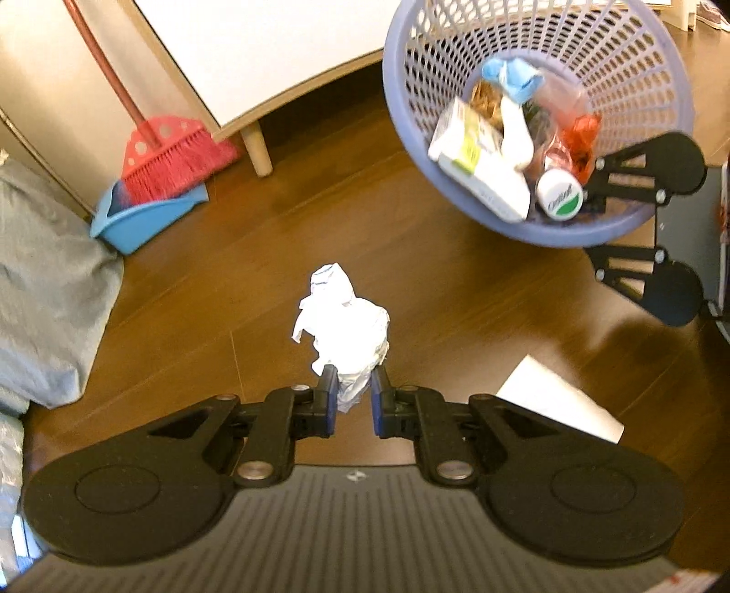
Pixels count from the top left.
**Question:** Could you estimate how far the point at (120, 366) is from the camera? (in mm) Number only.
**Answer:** 422

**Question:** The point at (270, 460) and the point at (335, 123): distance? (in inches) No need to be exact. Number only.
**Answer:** 24

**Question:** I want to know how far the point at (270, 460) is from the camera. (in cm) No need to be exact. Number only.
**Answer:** 6

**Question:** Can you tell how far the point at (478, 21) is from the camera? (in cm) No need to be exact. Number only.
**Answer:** 23

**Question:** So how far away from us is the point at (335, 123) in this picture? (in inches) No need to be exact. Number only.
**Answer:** 22

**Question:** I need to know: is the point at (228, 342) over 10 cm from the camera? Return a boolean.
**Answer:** True

